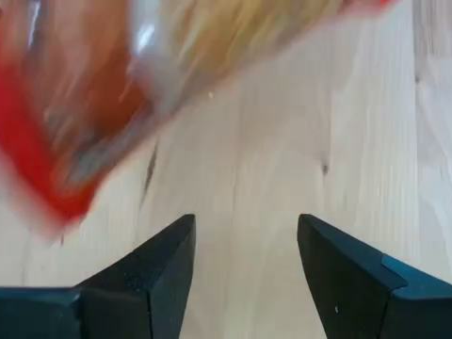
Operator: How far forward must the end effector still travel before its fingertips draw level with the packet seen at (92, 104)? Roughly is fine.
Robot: ~7cm
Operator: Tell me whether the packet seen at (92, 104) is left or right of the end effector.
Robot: left
